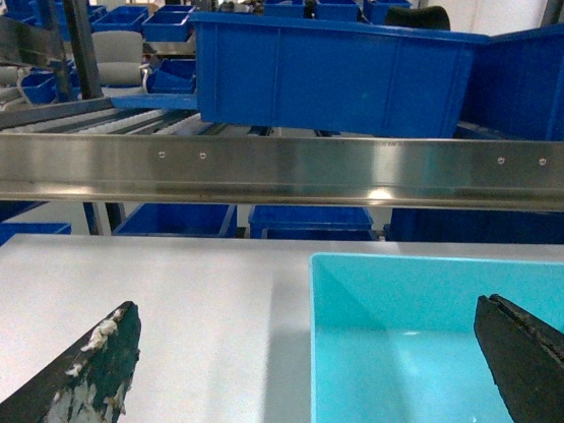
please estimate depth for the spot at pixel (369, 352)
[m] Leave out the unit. 0.446
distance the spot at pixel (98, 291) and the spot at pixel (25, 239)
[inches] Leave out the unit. 7.8
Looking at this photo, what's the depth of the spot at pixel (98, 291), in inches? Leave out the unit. 21.4
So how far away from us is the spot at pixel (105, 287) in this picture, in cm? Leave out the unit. 55.0
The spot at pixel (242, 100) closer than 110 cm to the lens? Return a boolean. True
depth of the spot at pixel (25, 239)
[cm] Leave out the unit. 64.2
